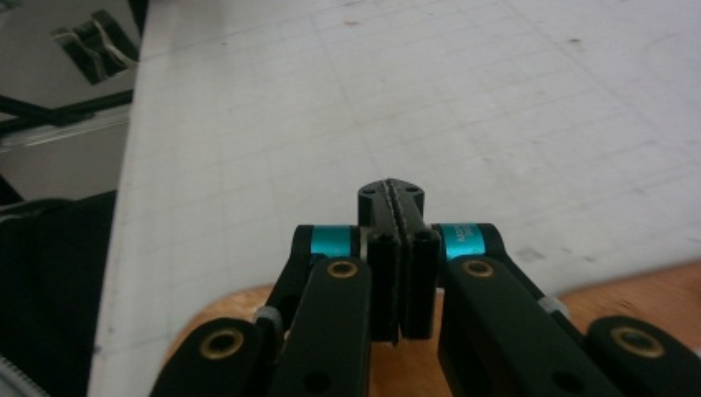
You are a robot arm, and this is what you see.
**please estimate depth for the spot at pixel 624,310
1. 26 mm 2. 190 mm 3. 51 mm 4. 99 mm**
4. 99 mm

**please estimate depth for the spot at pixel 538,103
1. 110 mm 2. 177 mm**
2. 177 mm

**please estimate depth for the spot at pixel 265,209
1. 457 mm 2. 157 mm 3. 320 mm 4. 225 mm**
2. 157 mm

